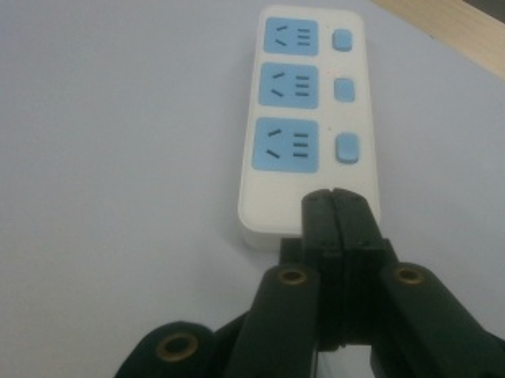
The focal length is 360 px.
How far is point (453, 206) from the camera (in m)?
0.216
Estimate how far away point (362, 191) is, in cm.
18.3
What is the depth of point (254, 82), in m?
0.209
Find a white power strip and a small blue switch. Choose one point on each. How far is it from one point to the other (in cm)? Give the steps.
White power strip: at (310, 131), depth: about 19.6 cm
Small blue switch: at (346, 139), depth: about 19.4 cm
Offset across the image: about 2.0 cm
Depth offset = 19.6 - 19.4 = 0.2 cm
Distance = sqrt(offset across the image^2 + depth offset^2) = sqrt(2.0^2 + 0.2^2) = 2.0 cm
